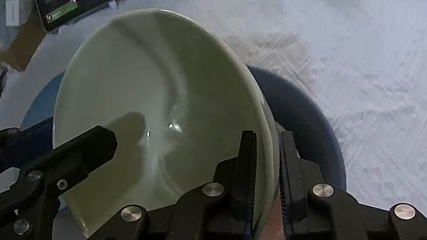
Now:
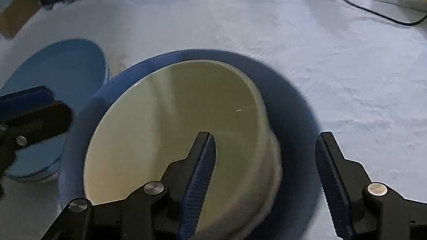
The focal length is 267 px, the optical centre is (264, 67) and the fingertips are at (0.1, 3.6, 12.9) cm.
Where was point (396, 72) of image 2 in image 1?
[415, 49]
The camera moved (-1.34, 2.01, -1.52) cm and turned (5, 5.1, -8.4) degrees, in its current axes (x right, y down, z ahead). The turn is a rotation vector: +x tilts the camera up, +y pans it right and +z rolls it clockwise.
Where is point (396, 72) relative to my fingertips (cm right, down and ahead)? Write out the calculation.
In image 1: (415, 49)
Lens distortion: noticeable, but triangulation still works here
With the camera's turn undone = (415, 49) rotated by (-5, -5.1, 8.4) degrees = (385, 92)
Parallax in y = 92 − 72 = 20 px
Pixels from centre = 92 − 67 = 25 px
Depth = (focal length × move down − pixels from centre × move ahead) / parallax = (267 × 2.01 − 25 × (-1.52)) / 20 = (536.67 − (-38)) / 20 = 574.67 / 20 = 28.7 cm
Right of the camera ≈ 15.4 cm
Down from the camera ≈ 0.5 cm
Offset = (right, down, depth) − fingertips = (15.4, 0.5, 28.7) − (0.1, 3.6, 12.9) = (15.3, -3.1, 15.8) cm
Between the fingers? no
